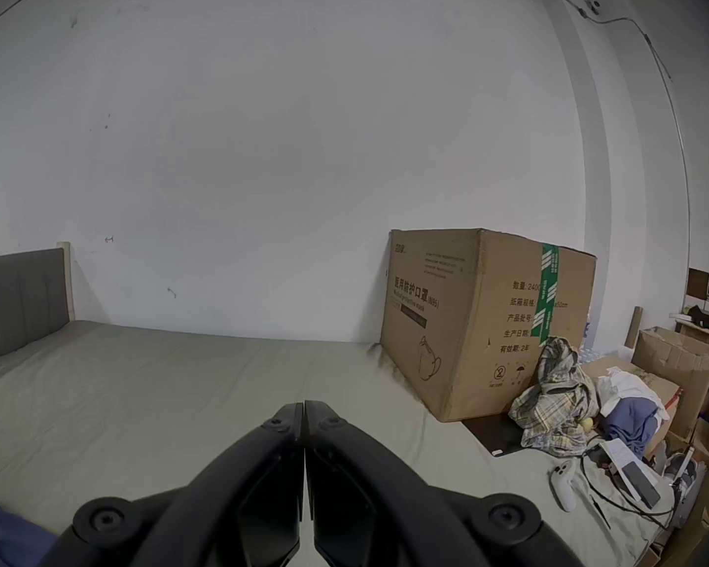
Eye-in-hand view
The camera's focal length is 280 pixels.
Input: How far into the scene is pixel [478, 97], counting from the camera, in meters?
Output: The camera is 1.15 m from pixel [478, 97].
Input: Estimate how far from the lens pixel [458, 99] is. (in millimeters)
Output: Looks like 1130 mm.
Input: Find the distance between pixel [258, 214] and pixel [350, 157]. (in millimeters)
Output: That's roughly 447 mm.
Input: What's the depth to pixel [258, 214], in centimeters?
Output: Looks like 105 cm.
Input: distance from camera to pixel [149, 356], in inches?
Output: Around 30 in.
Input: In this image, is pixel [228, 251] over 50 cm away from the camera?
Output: yep
